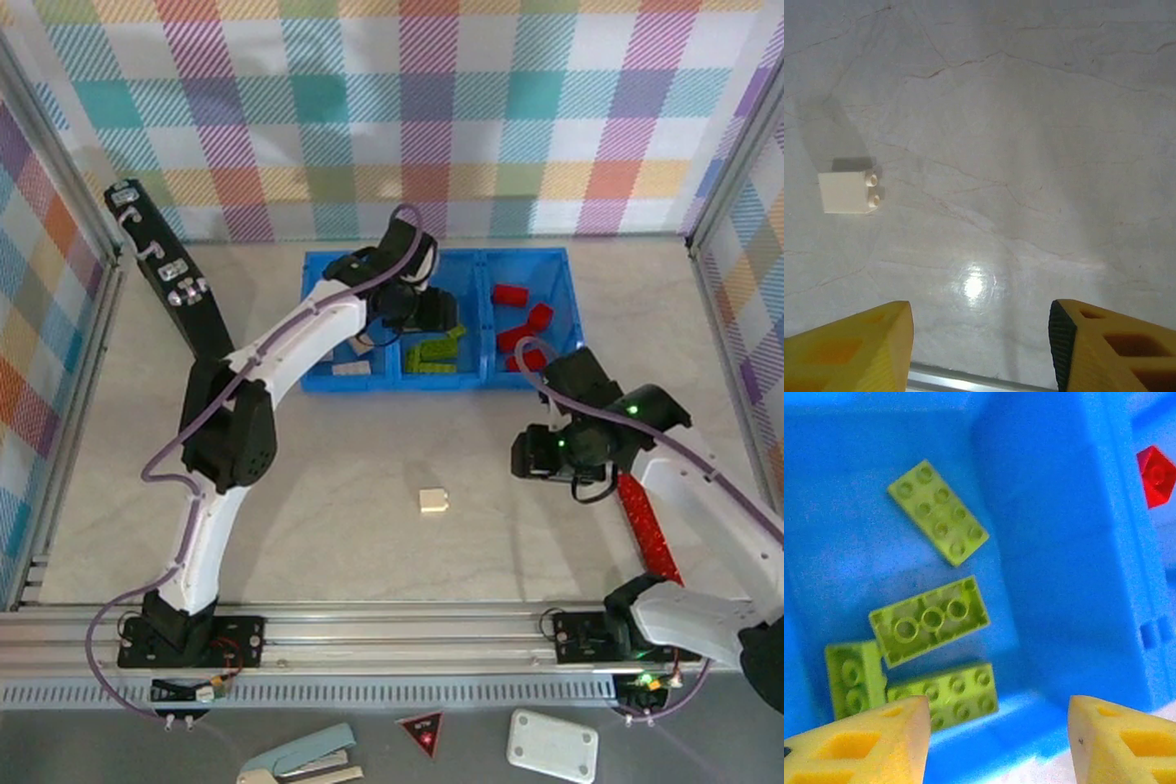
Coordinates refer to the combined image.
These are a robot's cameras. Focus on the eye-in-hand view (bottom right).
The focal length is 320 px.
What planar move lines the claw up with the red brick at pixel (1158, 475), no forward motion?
11.9 centimetres right and 4.6 centimetres up
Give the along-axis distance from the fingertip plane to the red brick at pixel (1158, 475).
18.1 centimetres
